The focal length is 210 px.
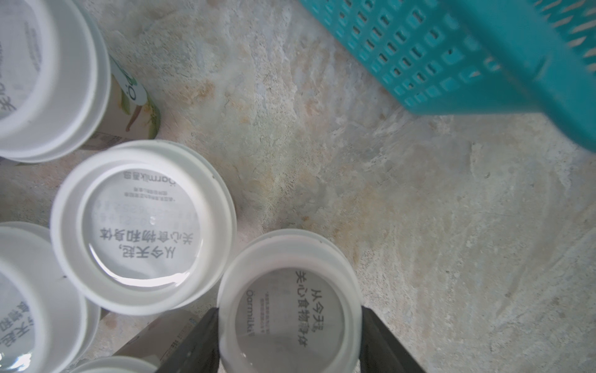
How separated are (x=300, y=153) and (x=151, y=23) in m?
0.142

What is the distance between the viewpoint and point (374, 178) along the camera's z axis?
0.543 ft

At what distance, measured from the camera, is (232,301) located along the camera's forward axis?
0.291ft

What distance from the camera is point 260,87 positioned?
0.518ft

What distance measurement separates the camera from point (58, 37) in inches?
3.10

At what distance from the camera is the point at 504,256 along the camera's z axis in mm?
173

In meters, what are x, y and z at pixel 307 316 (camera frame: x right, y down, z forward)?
(0.008, 0.050, 0.092)

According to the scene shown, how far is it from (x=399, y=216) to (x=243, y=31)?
0.587 feet

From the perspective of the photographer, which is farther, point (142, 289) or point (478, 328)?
point (478, 328)

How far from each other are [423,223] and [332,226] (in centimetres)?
7.4

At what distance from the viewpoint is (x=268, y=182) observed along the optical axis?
16.3 cm

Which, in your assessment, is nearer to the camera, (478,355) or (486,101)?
(486,101)

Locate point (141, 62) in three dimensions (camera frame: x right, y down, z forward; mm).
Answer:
(-111, -93, 156)

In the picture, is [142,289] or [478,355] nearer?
[142,289]

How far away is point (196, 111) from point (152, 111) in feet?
0.094

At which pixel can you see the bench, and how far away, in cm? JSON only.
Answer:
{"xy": [419, 226], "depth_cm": 16.9}

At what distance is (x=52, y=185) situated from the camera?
16.0 cm

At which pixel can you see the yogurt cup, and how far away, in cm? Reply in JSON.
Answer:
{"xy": [284, 326], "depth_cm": 9.2}

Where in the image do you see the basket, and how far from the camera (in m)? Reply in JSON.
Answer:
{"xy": [451, 64], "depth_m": 0.088}

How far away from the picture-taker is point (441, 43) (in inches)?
3.34
